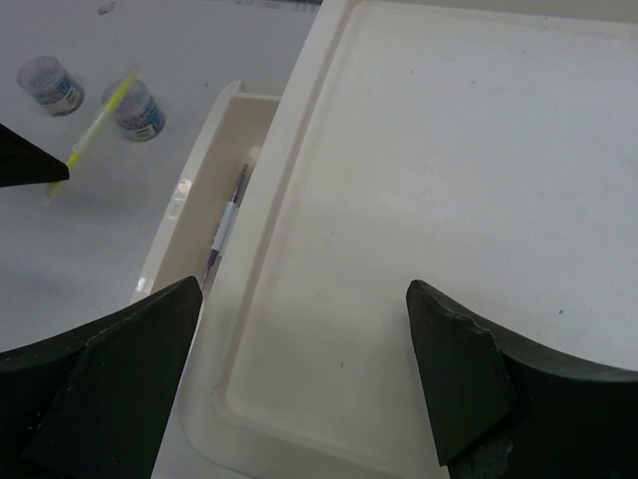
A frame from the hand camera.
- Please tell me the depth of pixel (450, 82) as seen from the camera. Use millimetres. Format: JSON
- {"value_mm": 200}
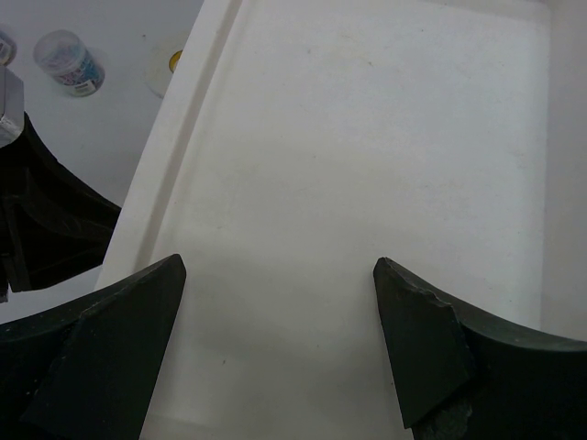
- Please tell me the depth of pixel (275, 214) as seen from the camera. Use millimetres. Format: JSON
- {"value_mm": 158}
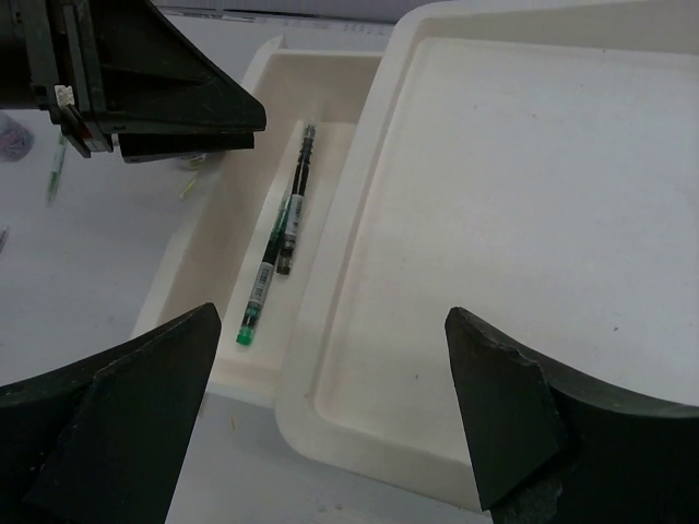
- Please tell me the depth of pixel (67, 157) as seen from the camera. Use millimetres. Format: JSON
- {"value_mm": 610}
